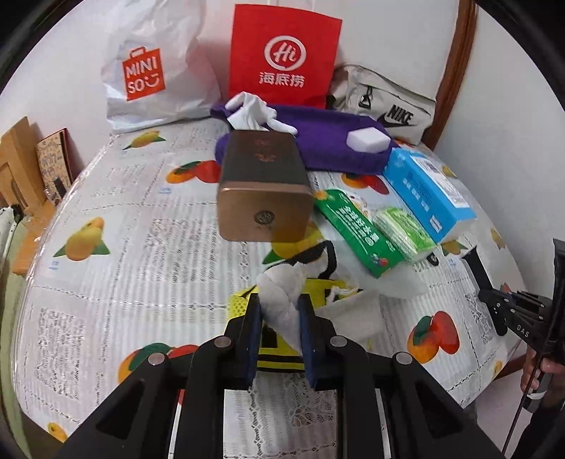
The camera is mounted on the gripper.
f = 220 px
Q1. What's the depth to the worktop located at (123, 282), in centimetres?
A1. Around 15.3 centimetres

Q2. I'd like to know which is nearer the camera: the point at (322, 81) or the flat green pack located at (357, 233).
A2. The flat green pack located at (357, 233)

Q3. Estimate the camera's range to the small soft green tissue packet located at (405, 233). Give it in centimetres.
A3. Around 20.9 centimetres

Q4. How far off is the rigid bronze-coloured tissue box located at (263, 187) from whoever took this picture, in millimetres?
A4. Around 168 millimetres

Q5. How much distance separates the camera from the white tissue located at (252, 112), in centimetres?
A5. Around 32.6 centimetres

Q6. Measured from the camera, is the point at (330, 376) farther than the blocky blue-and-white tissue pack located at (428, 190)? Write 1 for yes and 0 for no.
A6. 0

